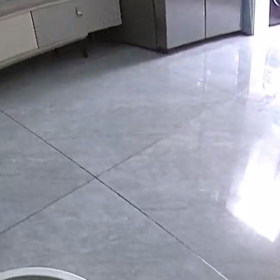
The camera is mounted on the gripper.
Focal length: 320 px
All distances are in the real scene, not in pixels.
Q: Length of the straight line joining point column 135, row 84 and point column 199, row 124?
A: 0.41 meters
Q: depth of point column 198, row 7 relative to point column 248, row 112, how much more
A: 0.56 meters
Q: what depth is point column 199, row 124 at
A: 1.17 meters
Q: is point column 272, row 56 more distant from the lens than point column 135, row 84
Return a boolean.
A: True
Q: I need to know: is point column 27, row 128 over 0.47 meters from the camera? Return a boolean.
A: True
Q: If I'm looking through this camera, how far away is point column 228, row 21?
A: 2.11 meters
